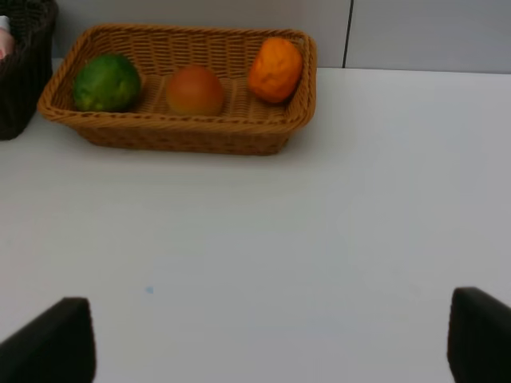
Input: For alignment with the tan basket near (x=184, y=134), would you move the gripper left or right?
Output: left
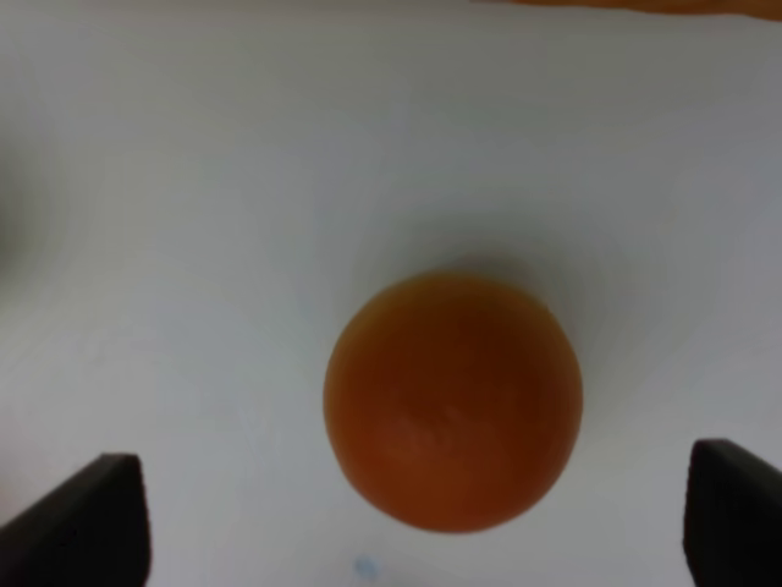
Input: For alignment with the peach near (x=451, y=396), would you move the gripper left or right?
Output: right
